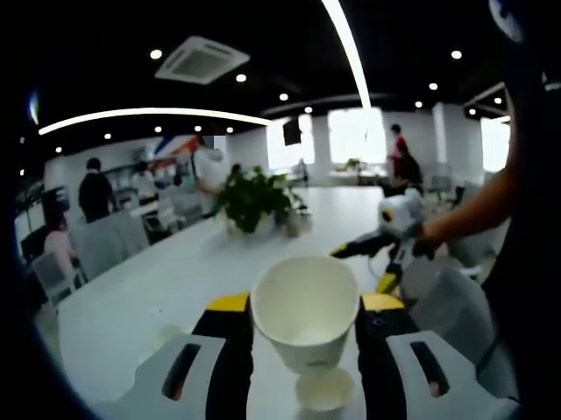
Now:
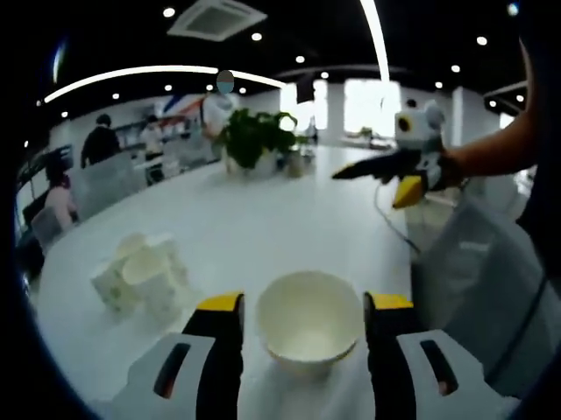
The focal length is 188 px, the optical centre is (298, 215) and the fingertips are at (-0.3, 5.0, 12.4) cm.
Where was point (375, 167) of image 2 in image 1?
[363, 247]
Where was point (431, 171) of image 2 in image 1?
[406, 262]
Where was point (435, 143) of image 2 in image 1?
[413, 230]
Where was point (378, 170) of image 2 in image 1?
[365, 249]
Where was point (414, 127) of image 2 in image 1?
[395, 217]
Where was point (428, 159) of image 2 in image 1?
[405, 248]
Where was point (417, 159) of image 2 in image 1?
[396, 249]
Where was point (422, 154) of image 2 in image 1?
[401, 242]
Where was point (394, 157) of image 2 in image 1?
[379, 238]
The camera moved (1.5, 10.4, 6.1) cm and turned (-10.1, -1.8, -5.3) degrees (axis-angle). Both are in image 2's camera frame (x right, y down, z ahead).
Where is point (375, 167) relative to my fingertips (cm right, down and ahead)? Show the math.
Match in image 1: (363, 247)
Lens distortion: too large to triangulate
Depth ≈ 28.9 cm
Right of the camera ≈ 12.8 cm
Down from the camera ≈ -8.0 cm
Offset = (right, down, depth) - fingertips = (12.8, -8.0, 28.9) - (-0.3, 5.0, 12.4) = (13.1, -13.0, 16.5) cm
Between the fingers? no
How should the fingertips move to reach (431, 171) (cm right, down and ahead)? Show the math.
Match in image 1: (406, 262)
Lens distortion: too large to triangulate
Depth ≈ 18.2 cm
Right of the camera ≈ 16.2 cm
Down from the camera ≈ -5.4 cm
Offset = (right, down, depth) - fingertips = (16.2, -5.4, 18.2) - (-0.3, 5.0, 12.4) = (16.5, -10.4, 5.8) cm
Between the fingers? no
